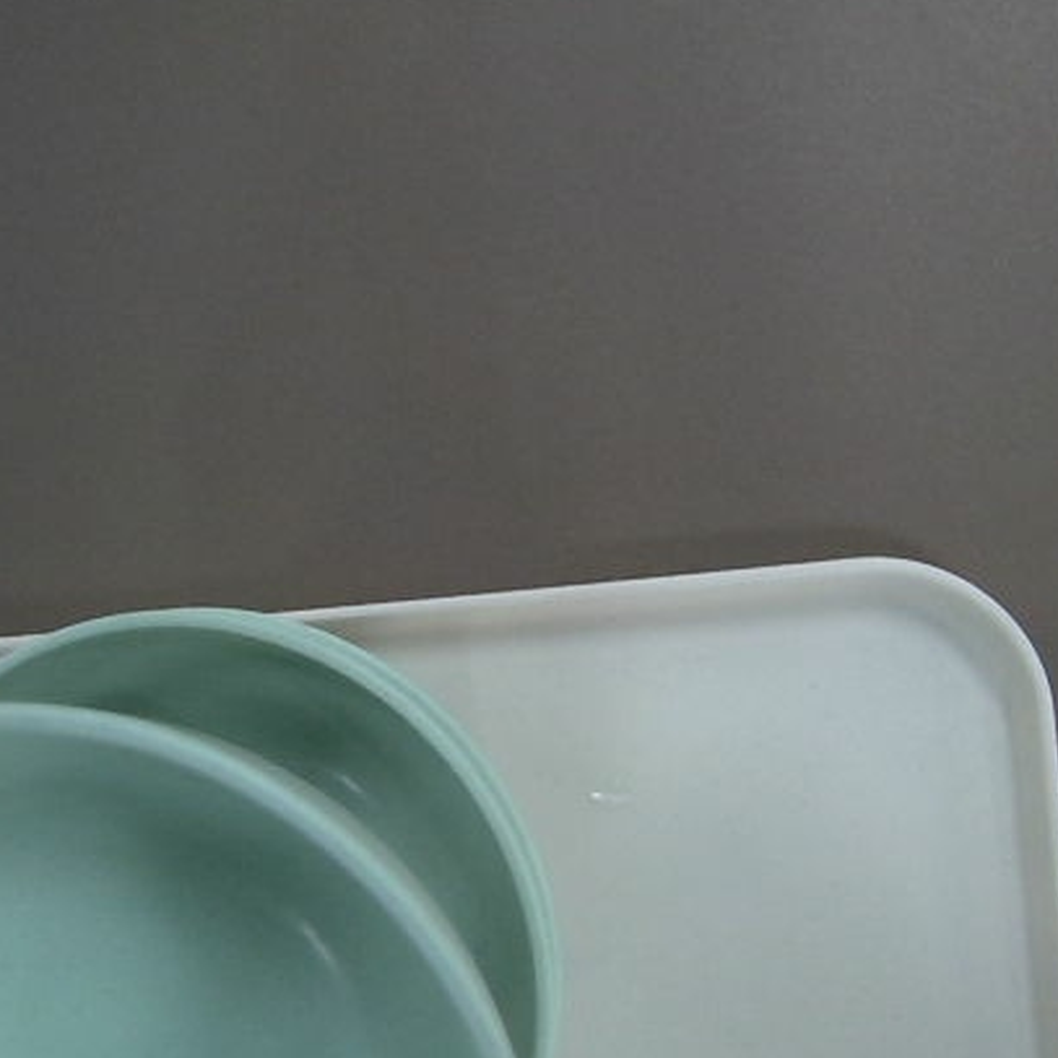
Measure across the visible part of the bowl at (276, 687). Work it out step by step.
Actual size ≈ 13.2 cm
Edges: (81, 624), (558, 949)
Size in the image = sqrt((558 - 81)^2 + (949 - 624)^2) = 577 px
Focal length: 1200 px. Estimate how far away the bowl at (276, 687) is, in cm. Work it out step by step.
Distance from the camera = focal length * actual size / size in the image = 1200 * 13.2 / 577 = 27.5 cm
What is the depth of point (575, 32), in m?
0.271
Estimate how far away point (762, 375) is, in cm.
26.4
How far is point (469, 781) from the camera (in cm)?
26.9
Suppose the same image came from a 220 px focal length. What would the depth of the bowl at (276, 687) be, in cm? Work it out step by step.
Distance from the camera = focal length * actual size / size in the image = 220 * 13.2 / 577 = 5.0 cm
